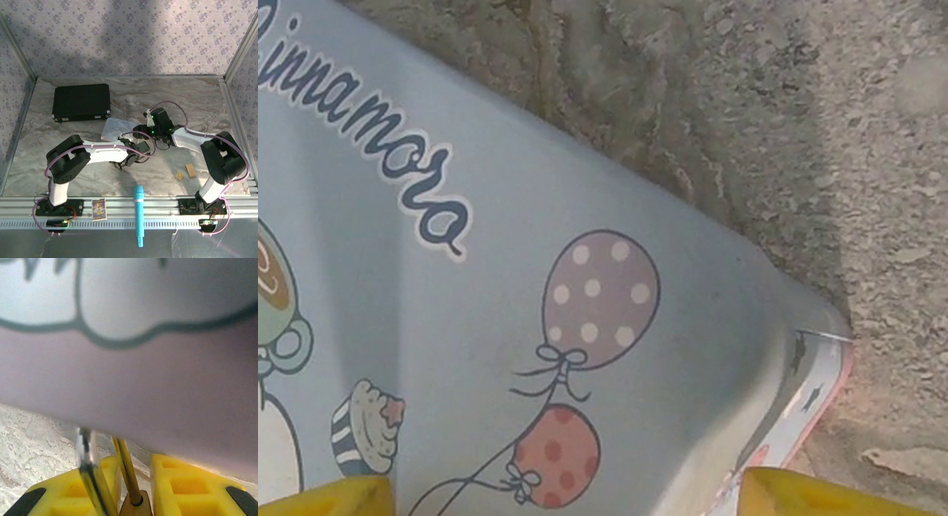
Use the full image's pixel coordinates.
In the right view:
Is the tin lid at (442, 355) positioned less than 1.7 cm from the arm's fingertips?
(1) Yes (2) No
(2) No
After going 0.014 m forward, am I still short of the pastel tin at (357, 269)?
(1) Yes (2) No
(1) Yes
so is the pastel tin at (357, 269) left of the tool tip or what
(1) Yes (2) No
(1) Yes
